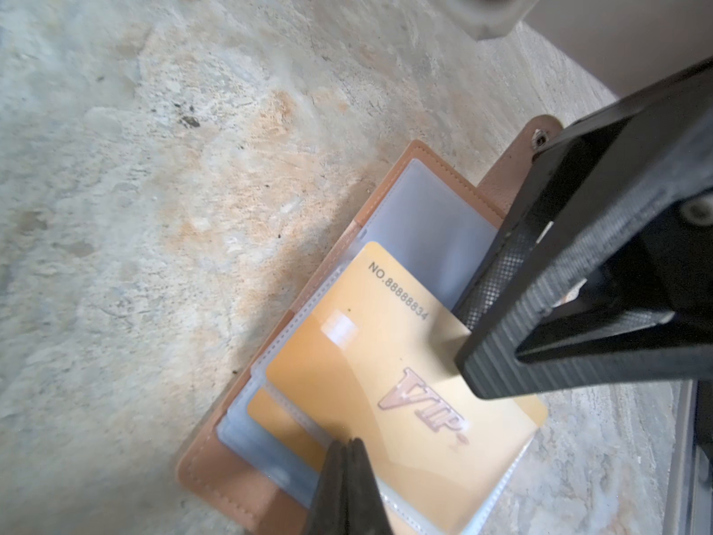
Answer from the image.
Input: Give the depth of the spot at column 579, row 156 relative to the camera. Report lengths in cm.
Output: It's roughly 10.3 centimeters from the lens.
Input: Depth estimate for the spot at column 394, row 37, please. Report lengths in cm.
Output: Depth: 21.3 centimeters.
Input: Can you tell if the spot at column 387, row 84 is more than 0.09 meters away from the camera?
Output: yes
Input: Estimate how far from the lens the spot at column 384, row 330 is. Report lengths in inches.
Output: It's roughly 3.8 inches from the lens.
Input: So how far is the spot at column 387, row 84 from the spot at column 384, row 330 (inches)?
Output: The distance is about 6.2 inches.
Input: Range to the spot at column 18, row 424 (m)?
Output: 0.069 meters from the camera.
